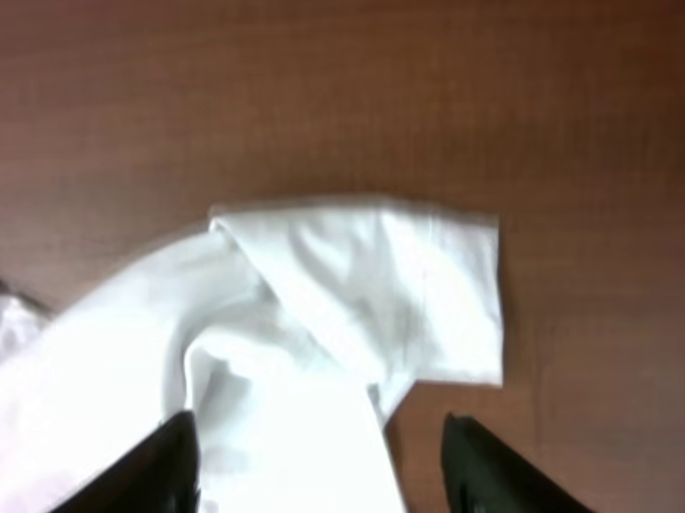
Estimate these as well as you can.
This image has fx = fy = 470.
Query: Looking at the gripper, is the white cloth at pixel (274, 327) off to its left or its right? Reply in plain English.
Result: To center on the white cloth at pixel (274, 327), the arm must translate left.
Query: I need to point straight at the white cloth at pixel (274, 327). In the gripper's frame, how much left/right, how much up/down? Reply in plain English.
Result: To center the white cloth at pixel (274, 327) on the tool axis, the gripper moves 0.029 m to the left and 0.058 m down.
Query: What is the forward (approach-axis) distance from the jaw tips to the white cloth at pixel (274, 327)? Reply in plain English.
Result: Along the gripper's pointing direction, the white cloth at pixel (274, 327) lies ahead of the fingertips by 0.131 m.
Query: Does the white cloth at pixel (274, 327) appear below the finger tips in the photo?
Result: No.
